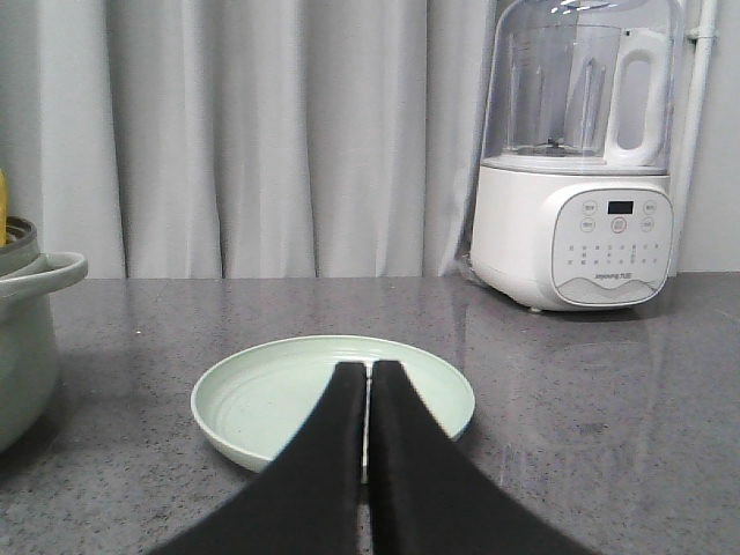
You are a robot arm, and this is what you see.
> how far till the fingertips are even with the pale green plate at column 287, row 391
11.3 inches
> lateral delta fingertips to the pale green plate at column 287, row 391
2.5 inches to the left
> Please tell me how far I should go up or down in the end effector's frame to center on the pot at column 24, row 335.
4.0 inches down
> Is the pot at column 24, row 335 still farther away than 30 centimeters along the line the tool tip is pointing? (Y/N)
N
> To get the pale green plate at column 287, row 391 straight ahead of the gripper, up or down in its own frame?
down
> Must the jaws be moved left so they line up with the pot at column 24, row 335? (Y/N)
Y
